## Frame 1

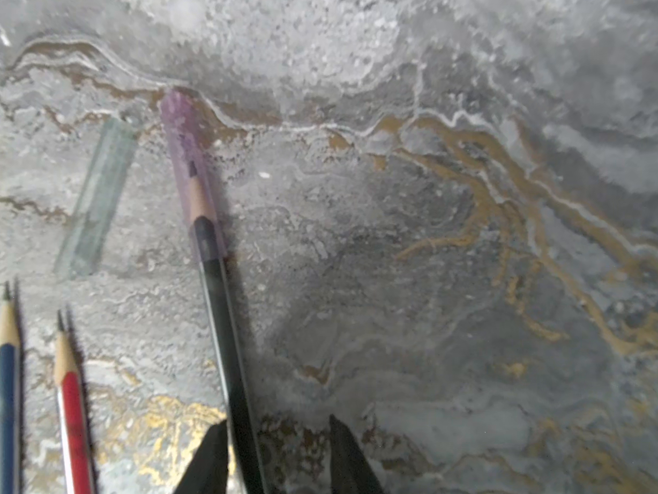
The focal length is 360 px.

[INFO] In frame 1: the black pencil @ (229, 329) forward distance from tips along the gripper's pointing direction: 21 millimetres
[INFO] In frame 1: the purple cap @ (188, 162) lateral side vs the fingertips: left
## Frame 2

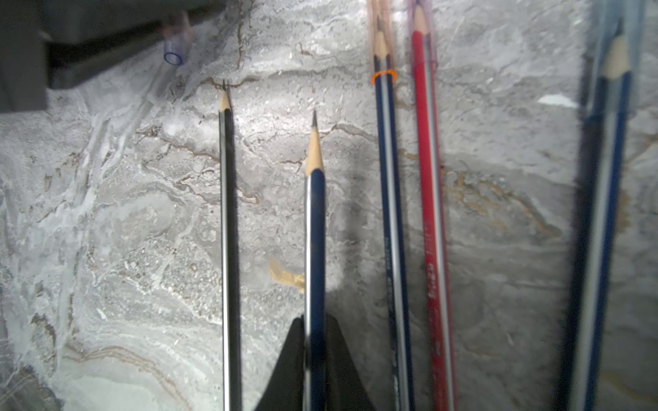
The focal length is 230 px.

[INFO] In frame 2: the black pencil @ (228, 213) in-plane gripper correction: left: 49 millimetres, up: 28 millimetres
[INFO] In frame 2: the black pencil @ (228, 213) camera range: 122 millimetres
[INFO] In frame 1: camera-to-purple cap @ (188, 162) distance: 110 millimetres
